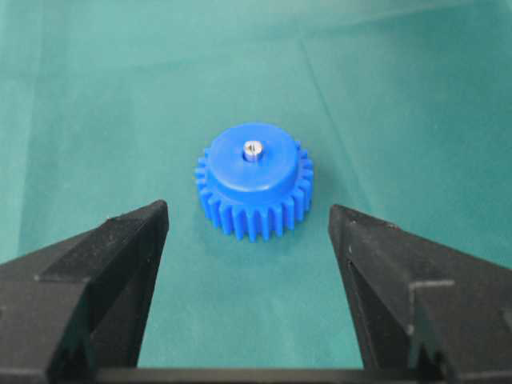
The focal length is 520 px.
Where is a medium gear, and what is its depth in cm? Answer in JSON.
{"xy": [254, 172], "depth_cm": 32.9}
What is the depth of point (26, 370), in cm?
7.8
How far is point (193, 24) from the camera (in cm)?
49.9
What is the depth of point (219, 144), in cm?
34.6
